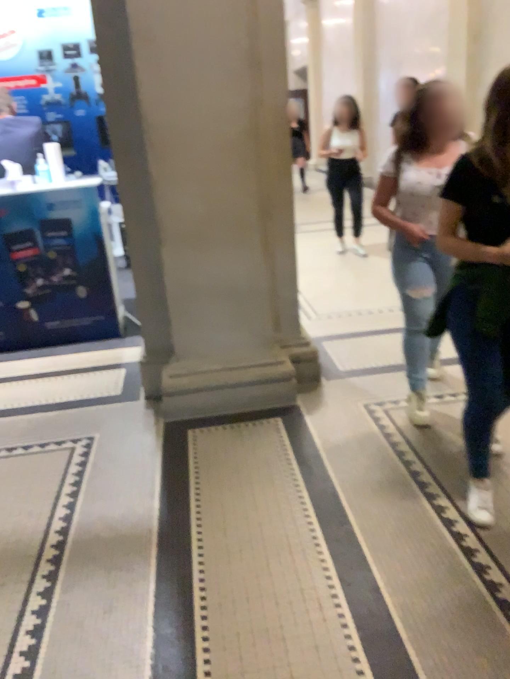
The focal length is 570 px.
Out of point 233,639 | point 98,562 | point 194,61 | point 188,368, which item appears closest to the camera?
point 233,639

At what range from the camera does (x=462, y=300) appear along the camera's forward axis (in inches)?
78.0

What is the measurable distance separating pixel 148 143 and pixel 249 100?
1.70 ft

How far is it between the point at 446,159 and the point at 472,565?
167 centimetres

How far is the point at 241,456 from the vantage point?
2652 mm

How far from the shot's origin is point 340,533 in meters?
2.10

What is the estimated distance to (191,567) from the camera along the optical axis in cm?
199

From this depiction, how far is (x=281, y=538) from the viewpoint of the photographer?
210 cm

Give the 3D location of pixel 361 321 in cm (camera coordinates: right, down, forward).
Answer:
(77, -12, 421)

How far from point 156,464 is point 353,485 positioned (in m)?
0.90

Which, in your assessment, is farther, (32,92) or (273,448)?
(32,92)

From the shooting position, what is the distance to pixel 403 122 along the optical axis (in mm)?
2631

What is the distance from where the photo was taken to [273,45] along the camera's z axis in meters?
2.78

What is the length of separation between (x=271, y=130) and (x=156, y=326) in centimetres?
118

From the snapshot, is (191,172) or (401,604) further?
(191,172)

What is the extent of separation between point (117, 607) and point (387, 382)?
6.36ft

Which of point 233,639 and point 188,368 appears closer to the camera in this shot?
point 233,639

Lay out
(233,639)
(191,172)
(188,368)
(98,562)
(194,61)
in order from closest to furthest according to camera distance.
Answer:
(233,639), (98,562), (194,61), (191,172), (188,368)

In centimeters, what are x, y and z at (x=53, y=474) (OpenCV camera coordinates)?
(-94, 63, 264)

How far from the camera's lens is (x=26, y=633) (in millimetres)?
1788

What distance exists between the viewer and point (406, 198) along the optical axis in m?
2.66

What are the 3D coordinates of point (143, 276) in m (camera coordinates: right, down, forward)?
(-0.60, -0.33, 3.06)

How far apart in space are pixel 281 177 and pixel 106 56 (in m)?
1.02
